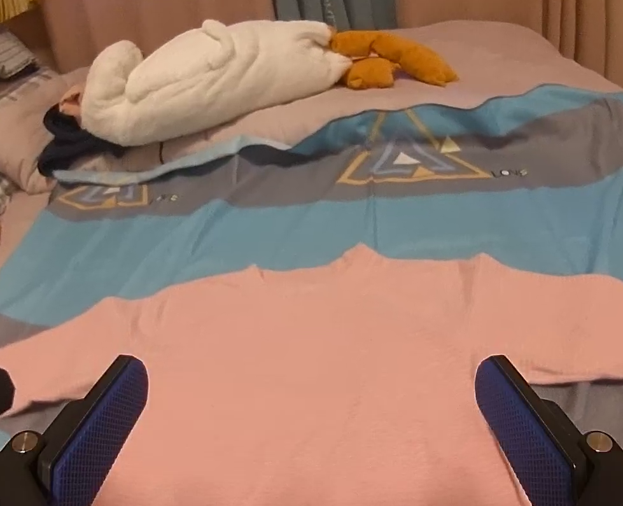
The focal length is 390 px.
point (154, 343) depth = 15.6 inches.
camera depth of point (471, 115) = 23.1 inches.
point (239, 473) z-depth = 10.9 inches.
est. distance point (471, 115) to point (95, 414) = 25.8 inches.
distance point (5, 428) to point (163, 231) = 14.7 inches.
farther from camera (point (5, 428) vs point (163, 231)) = Point (163, 231).
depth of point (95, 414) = 3.1 inches.
